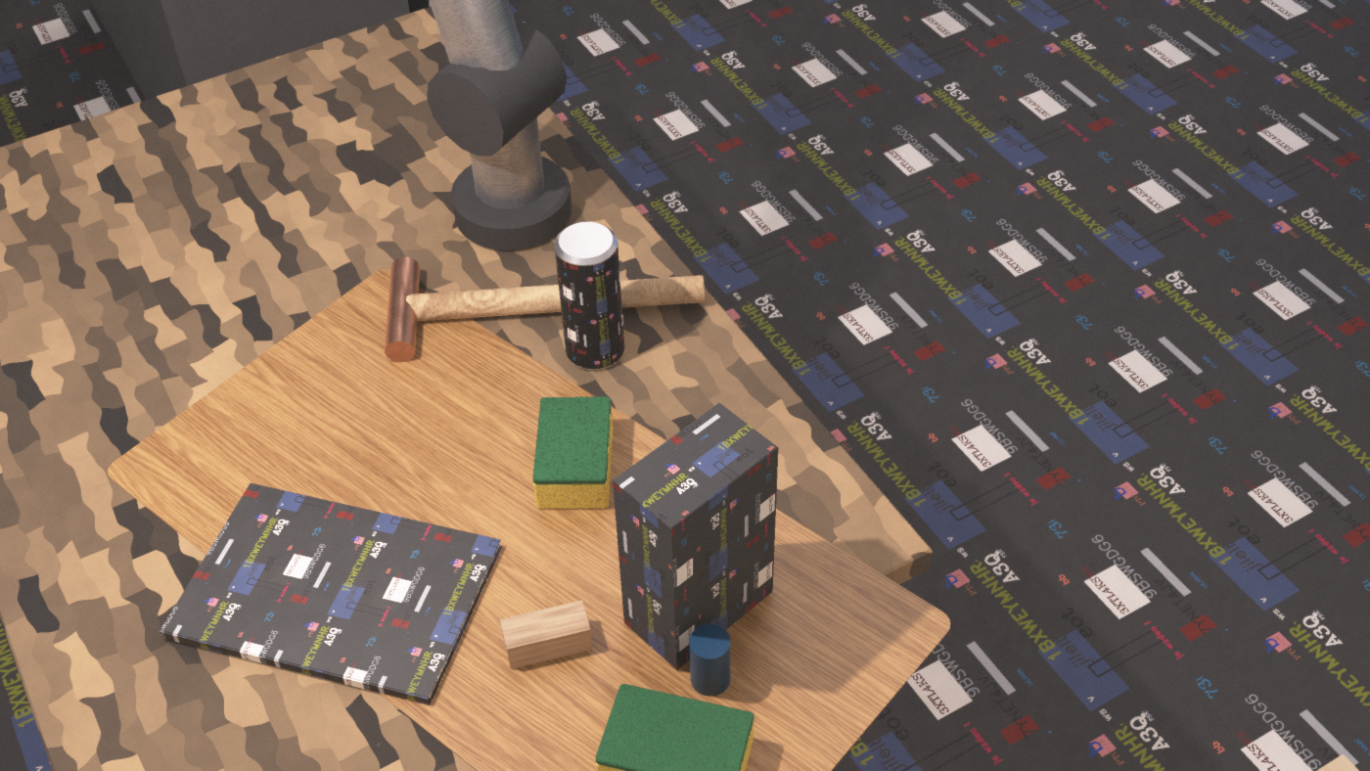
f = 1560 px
In three-dimensional space, how far apart are the book at pixel [335, 592] and point [602, 262] in m? Format: JSON
=> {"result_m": 0.34}
what's the real distance the box at pixel [697, 531] to the sponge at pixel [573, 453]
Give it in m. Format: JSON
=> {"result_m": 0.22}
Estimate depth: the cylinder at pixel [709, 659]. Give it in m. Format: JSON
=> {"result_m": 1.12}
What is the depth value of the sponge at pixel [573, 453] in m? Format: JSON
=> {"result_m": 1.27}
Which one's further back, the box at pixel [697, 531] or point [45, 763]? Format: JSON
=> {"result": "point [45, 763]"}
distance from camera to the book at pixel [335, 592] in m? Format: JSON
=> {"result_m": 1.21}
Find the distance between point [399, 295] and the cylinder at pixel [709, 659]. Give it in m. Format: JSON
=> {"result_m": 0.49}
between point [689, 283] and point [717, 642] which is further from camera
Format: JSON
=> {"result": "point [689, 283]"}
